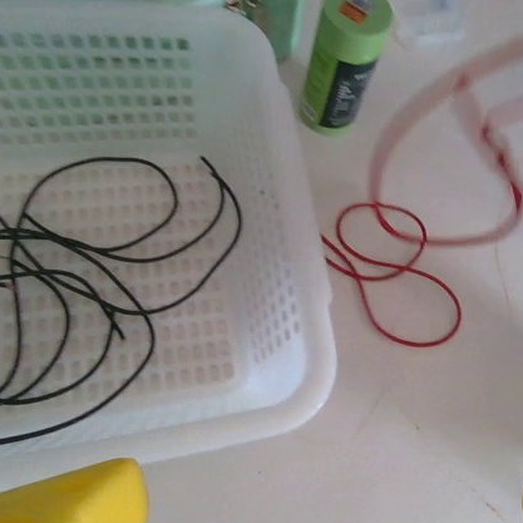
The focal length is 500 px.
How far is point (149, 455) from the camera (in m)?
0.219
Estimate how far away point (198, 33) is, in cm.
31.0
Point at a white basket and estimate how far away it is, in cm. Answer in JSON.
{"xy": [34, 90], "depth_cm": 31.8}
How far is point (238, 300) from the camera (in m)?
0.342
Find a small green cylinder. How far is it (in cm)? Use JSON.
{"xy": [353, 25], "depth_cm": 32.9}
